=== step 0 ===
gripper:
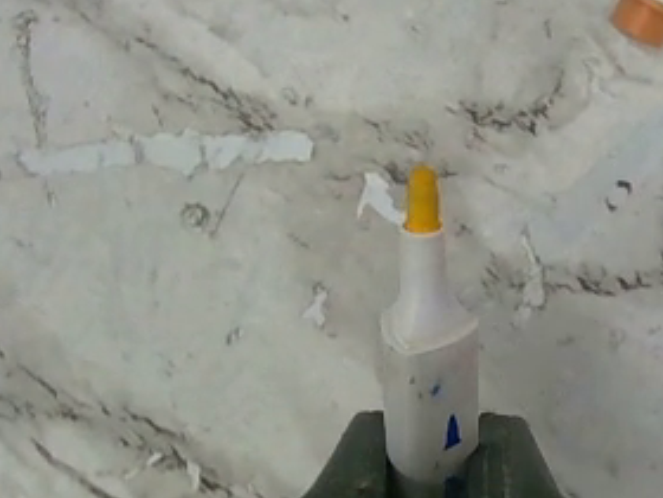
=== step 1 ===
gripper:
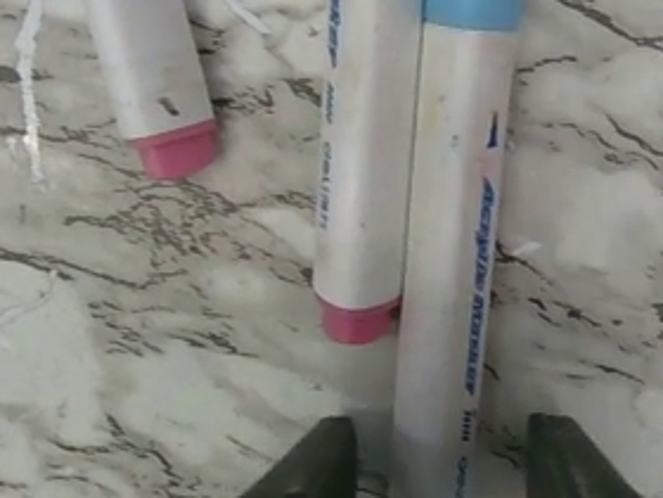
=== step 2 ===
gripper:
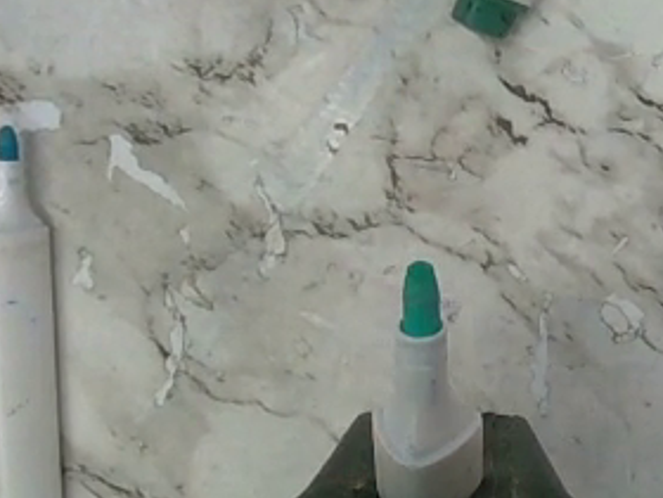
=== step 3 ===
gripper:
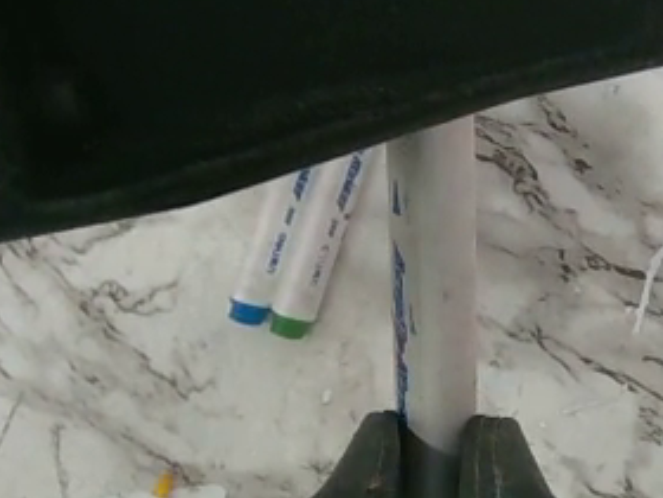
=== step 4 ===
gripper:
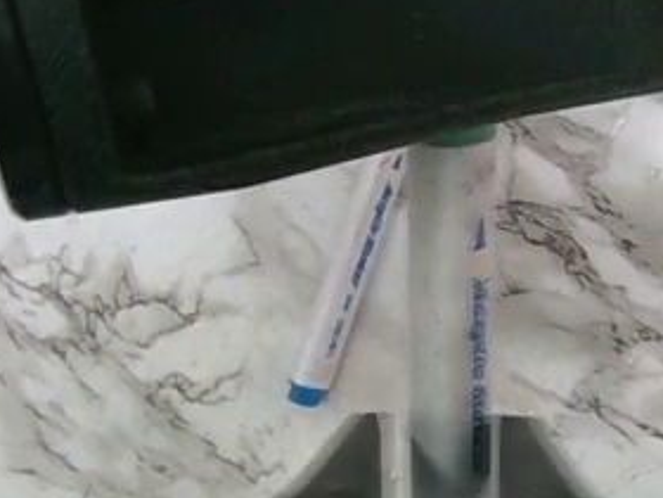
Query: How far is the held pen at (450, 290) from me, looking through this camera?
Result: 13.1 cm
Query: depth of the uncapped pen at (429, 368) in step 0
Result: 12.2 cm
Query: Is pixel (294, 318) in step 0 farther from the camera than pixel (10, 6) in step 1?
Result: Yes
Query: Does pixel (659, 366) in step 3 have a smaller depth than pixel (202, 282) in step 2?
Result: No
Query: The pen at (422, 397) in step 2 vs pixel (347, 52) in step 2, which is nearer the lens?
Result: The pen at (422, 397) in step 2
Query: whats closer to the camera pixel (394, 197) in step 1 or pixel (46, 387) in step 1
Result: Pixel (394, 197) in step 1
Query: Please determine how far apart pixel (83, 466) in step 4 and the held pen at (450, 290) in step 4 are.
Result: 22.6 cm
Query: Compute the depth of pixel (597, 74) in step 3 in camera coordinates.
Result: 10.6 cm
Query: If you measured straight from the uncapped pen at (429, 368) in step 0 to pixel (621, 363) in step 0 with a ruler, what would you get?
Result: 6.1 cm
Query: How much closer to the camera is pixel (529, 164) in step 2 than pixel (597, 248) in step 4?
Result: 10.3 cm
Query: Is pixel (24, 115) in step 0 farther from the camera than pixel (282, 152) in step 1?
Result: Yes
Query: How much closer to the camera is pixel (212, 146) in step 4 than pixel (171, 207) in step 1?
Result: 4.6 cm
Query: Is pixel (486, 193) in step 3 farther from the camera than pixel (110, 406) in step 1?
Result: Yes
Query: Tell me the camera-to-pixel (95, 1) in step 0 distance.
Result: 18.9 cm
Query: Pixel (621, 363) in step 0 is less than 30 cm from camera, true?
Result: Yes
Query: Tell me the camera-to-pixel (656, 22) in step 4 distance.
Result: 11.7 cm
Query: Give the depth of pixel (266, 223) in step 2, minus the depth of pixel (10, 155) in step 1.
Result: 3.4 cm
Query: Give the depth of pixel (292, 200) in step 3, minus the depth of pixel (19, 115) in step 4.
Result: 18.3 cm
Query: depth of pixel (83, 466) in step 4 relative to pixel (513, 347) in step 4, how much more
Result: 5.1 cm
